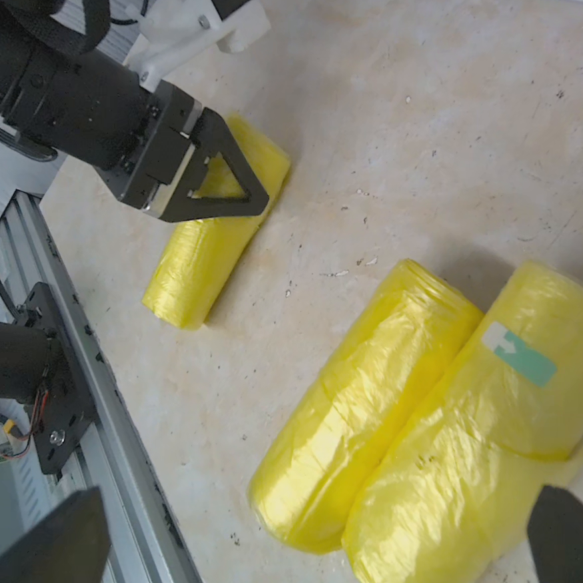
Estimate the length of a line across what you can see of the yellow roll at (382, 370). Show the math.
True size ≈ 13.1 cm
Edges: (278, 539), (439, 278)
Apparent size = √((439 − 278)² + (539 − 278)²) = 307 px
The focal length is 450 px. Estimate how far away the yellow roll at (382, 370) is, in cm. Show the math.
Depth = focal length × true size ÷ apparent size = 450 × 13.1 ÷ 307 = 19.2 cm
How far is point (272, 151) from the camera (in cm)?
30.6
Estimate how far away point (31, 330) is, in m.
0.417
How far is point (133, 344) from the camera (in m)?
0.381
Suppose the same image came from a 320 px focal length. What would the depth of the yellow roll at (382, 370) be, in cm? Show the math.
Depth = focal length × true size ÷ apparent size = 320 × 13.1 ÷ 307 = 13.7 cm
